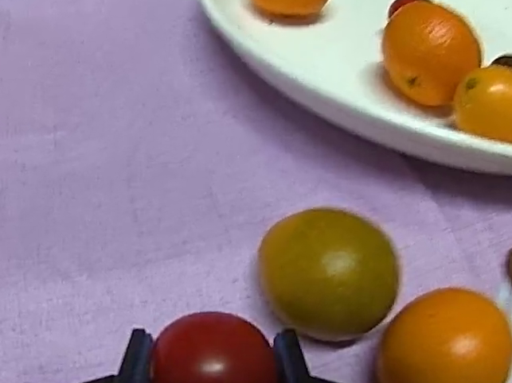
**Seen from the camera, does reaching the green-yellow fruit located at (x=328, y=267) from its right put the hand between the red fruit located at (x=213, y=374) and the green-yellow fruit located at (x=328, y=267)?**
no

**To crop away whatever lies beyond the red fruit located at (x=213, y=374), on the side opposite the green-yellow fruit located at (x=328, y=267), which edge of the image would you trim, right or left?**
left

